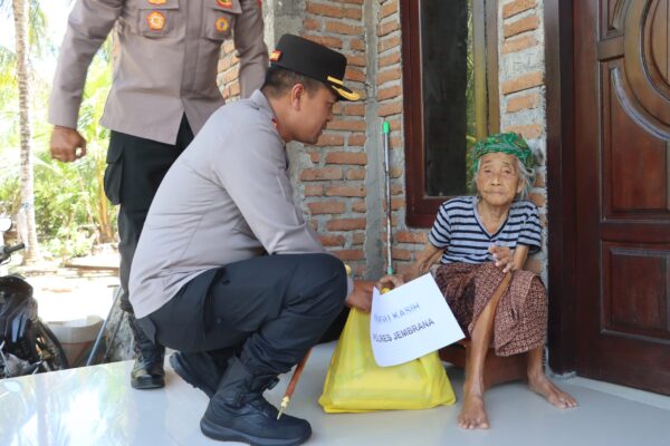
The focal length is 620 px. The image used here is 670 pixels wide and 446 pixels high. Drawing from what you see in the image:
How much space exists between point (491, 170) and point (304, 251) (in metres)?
0.93

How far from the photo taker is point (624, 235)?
244 cm

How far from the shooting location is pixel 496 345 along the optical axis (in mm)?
2256

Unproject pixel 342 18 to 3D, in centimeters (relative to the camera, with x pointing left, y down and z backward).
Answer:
(-4, -122, -367)

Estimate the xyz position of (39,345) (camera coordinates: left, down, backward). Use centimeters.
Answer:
(207, 86, -432)

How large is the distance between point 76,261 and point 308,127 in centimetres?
1471

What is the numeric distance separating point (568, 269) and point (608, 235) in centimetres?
21

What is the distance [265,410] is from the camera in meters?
1.97

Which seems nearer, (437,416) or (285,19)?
(437,416)

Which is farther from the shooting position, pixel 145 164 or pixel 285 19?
pixel 285 19

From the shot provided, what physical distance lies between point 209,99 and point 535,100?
4.53 ft

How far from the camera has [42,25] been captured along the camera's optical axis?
1505 centimetres

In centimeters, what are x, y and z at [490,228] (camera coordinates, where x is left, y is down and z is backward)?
(-65, 2, -257)

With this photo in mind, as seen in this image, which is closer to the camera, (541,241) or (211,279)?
(211,279)

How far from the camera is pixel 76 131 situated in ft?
7.75

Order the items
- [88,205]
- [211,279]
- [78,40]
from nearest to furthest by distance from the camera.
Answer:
1. [211,279]
2. [78,40]
3. [88,205]

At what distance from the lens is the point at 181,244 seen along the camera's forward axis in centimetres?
198

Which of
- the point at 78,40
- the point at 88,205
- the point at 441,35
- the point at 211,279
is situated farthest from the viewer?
the point at 88,205

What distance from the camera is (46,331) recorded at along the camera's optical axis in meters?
4.47

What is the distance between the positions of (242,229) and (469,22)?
1743mm

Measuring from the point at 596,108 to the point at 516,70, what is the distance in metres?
0.40

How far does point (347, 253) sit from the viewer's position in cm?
371

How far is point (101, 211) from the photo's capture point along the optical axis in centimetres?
1706
